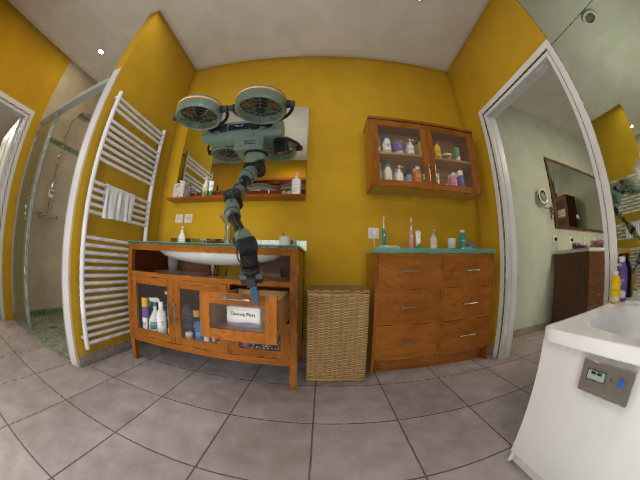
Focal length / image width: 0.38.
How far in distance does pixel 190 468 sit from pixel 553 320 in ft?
10.659

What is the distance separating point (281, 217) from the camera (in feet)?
6.210

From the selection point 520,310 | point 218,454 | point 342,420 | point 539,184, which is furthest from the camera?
point 539,184

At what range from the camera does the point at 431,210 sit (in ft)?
6.187

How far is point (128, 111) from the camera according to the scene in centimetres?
121.2

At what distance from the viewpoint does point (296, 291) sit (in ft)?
4.236

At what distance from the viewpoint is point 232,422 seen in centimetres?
83.8

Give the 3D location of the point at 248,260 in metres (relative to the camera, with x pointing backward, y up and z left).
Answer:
(-0.783, -0.068, 0.238)

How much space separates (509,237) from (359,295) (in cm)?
124.4

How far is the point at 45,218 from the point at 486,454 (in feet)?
12.547

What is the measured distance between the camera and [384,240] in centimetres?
169.9

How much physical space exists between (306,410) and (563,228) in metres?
3.198

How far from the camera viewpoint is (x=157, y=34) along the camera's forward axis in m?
1.262

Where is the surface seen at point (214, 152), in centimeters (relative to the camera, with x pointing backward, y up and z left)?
(-145.5, 58.7, 70.7)

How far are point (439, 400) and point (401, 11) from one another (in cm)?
290.1

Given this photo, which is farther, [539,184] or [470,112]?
[539,184]

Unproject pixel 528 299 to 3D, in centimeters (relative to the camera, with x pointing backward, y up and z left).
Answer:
(-178.4, -60.6, -212.3)

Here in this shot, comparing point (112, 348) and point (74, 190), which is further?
point (112, 348)

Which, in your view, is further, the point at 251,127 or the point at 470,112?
the point at 470,112

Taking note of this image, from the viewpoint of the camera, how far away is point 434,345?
144.4cm

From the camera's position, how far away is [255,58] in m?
2.063

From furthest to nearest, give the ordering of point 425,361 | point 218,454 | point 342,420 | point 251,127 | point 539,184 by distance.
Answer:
point 539,184, point 425,361, point 251,127, point 342,420, point 218,454

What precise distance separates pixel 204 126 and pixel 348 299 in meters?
1.279
